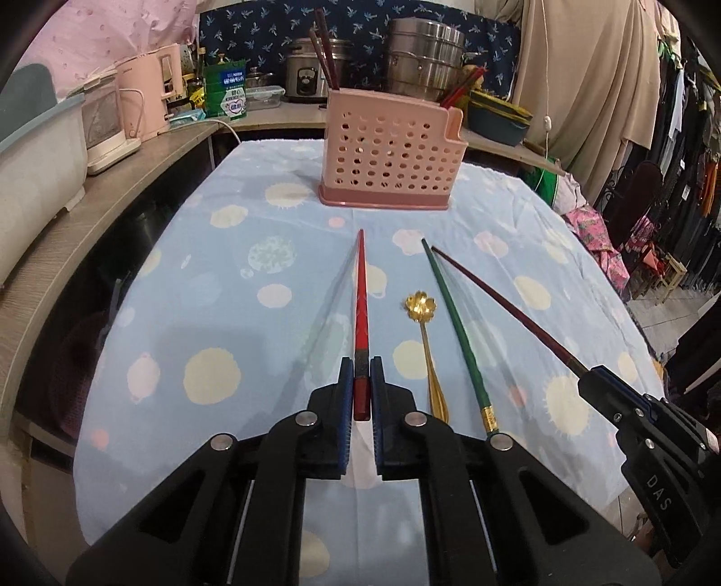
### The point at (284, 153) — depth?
0.453 m

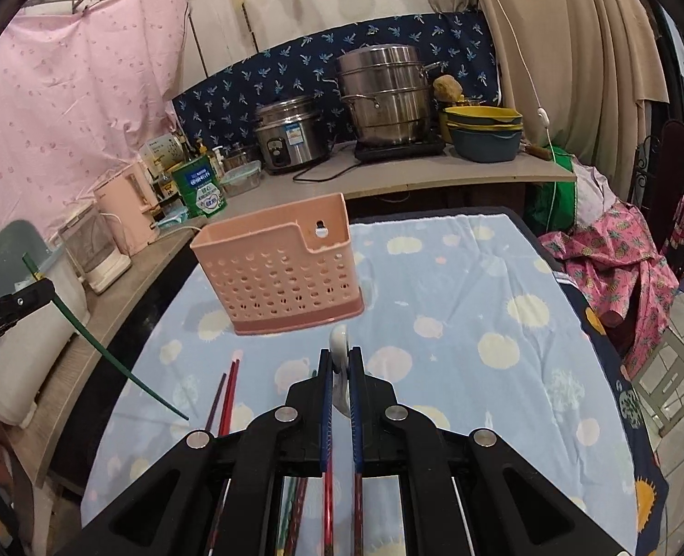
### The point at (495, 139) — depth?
0.616 m

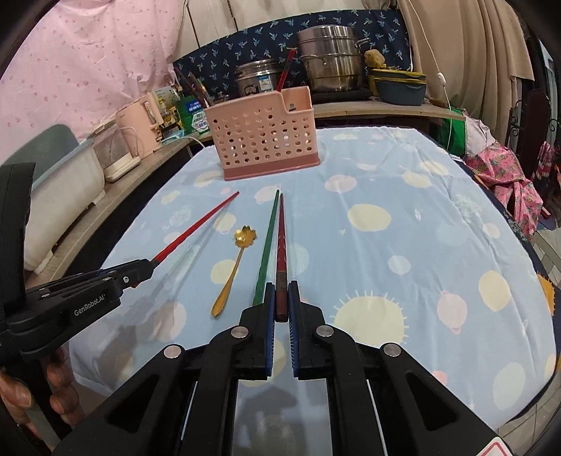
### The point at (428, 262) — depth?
0.183 m

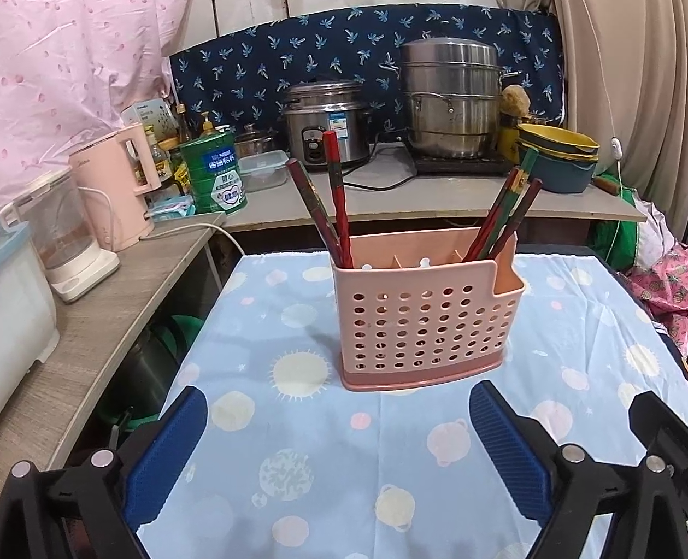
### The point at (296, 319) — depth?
0.435 m

